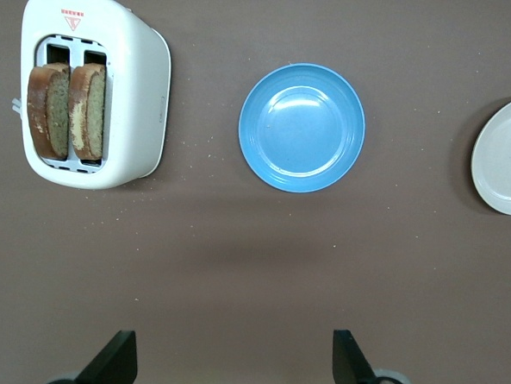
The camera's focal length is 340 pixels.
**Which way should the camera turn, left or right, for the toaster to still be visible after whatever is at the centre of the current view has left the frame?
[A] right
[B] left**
[B] left

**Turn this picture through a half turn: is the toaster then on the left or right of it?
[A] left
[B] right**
[B] right

